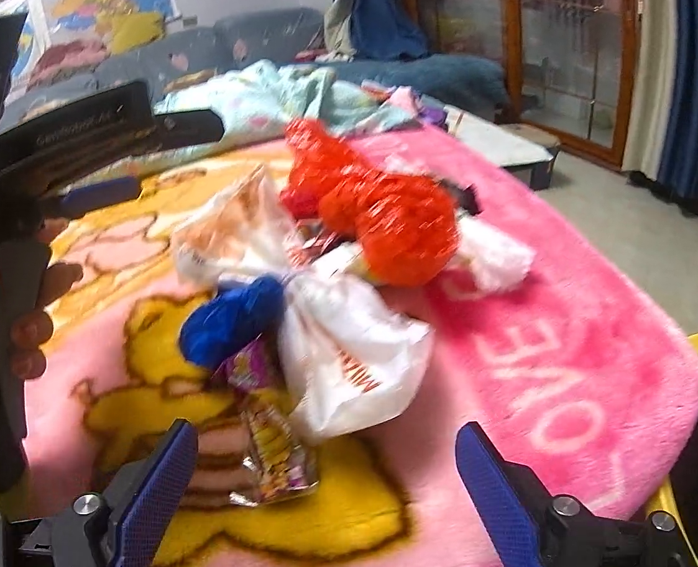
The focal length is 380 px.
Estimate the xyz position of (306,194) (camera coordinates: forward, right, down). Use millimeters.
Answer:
(262, -29, -63)

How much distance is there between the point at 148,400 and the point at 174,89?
92.5cm

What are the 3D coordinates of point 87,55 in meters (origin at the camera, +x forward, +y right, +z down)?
(1.794, -1.719, -1.638)

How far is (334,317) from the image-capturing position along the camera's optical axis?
169mm

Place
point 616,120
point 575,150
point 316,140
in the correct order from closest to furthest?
point 316,140, point 616,120, point 575,150

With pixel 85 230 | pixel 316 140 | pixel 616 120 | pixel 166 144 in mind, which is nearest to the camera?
pixel 166 144

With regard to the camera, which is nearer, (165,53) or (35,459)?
(35,459)

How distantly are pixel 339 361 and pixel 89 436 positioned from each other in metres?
0.162

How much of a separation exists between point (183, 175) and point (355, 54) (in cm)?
220.1

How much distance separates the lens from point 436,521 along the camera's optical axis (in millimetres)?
135

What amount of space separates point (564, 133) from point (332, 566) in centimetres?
256.6

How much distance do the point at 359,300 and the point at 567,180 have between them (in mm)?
1922

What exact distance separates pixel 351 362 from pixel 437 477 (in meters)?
0.066

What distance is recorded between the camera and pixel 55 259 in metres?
0.374

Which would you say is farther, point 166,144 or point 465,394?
point 465,394

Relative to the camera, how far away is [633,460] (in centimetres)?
14.3

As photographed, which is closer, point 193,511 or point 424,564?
point 424,564

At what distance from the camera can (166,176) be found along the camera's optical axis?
511 mm

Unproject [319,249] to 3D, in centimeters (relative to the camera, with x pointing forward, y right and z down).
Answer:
(26.7, -2.0, -2.4)

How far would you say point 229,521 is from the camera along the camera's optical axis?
0.140 metres

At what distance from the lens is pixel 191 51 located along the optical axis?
2152 millimetres

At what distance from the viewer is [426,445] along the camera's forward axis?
0.164 meters

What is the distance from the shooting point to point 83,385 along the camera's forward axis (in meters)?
0.208
